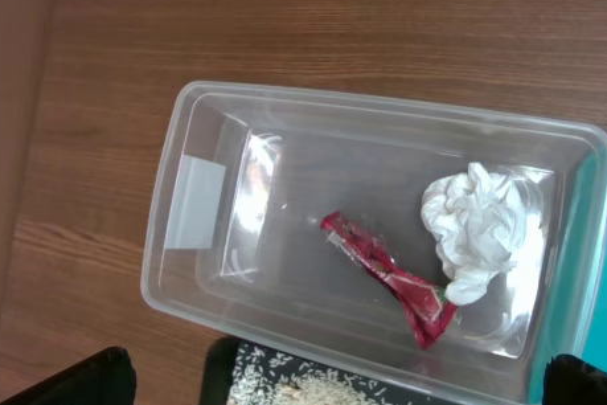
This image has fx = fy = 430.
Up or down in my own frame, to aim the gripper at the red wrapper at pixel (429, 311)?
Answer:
down
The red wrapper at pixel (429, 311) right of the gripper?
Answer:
Yes
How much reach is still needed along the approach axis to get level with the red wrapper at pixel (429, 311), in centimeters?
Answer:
21.4
